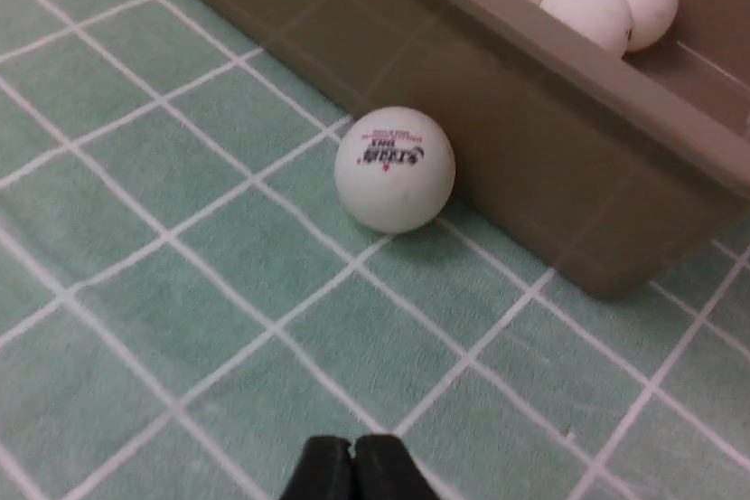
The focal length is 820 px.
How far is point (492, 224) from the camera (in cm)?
30.3
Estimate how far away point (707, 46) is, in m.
0.389
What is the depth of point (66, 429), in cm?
21.9
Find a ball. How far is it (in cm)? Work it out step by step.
Location: (396, 155)
Edges: (375, 111), (414, 229)
Span in pixels = √((414 − 375)² + (229 − 111)²) = 124 px
Physical span ≈ 4.0 cm
Distance from the camera = focal length × physical span / span in pixels = 820 × 4.0 / 124 = 26.5 cm
